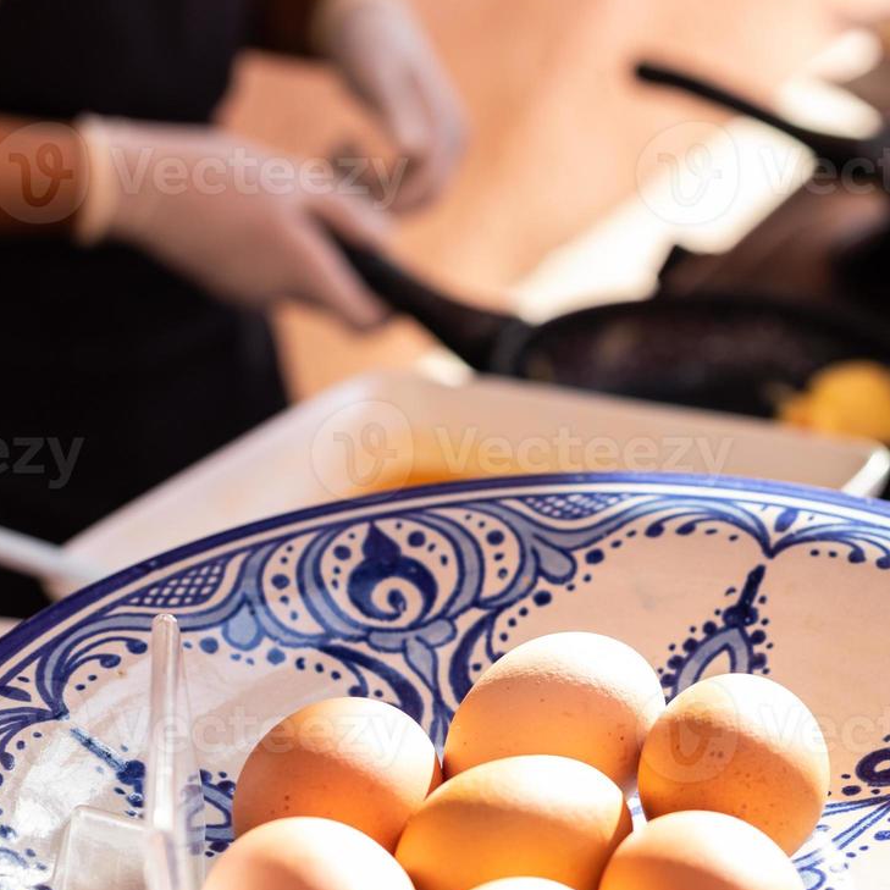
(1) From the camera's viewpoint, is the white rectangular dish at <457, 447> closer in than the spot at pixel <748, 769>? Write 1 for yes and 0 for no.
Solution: 0
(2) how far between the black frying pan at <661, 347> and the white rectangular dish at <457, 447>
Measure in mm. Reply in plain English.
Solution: The straight-line distance between the black frying pan at <661, 347> and the white rectangular dish at <457, 447> is 164 mm.
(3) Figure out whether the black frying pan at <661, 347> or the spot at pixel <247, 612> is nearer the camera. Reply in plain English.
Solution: In this photo, of the spot at pixel <247, 612> and the black frying pan at <661, 347>, the one closer to the camera is the spot at pixel <247, 612>.
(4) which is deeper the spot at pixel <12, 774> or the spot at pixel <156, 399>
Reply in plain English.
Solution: Of the spot at pixel <12, 774> and the spot at pixel <156, 399>, the one sitting further away is the spot at pixel <156, 399>.
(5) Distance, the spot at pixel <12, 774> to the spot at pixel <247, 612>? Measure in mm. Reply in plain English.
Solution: The real-world distance between the spot at pixel <12, 774> and the spot at pixel <247, 612> is approximately 96 mm.
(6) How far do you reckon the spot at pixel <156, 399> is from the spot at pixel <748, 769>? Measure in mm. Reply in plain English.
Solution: distance from the spot at pixel <156, 399> to the spot at pixel <748, 769> is roughly 779 mm
